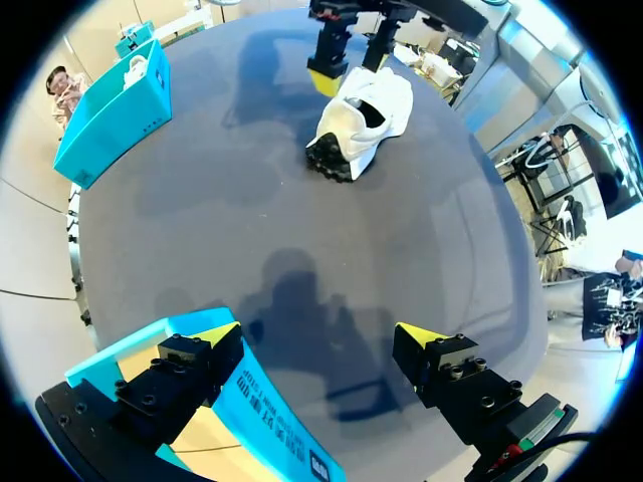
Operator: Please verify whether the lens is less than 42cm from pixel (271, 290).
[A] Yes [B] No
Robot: A
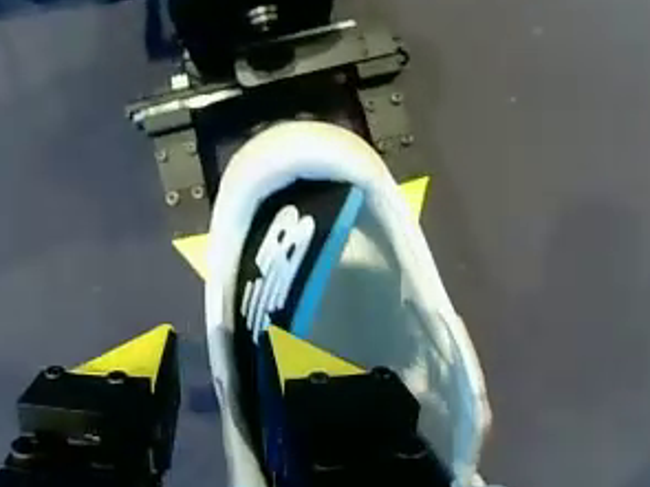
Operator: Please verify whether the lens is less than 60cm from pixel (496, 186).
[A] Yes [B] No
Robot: A
